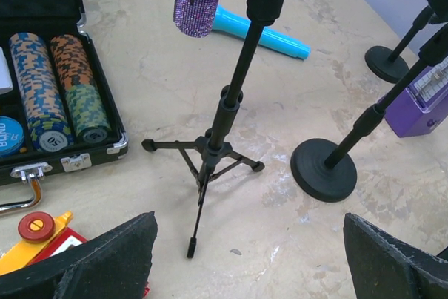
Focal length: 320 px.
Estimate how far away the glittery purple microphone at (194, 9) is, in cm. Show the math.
Actual size ≈ 3.8 cm
Edge pixels: (174, 8), (216, 12)
Size in the image = sqrt((216 - 174)^2 + (12 - 8)^2) = 42 px
Distance = focal length * actual size / size in the image = 320 * 3.8 / 42 = 29.0 cm
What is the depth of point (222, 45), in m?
0.587
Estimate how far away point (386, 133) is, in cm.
60.6
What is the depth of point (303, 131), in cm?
53.8
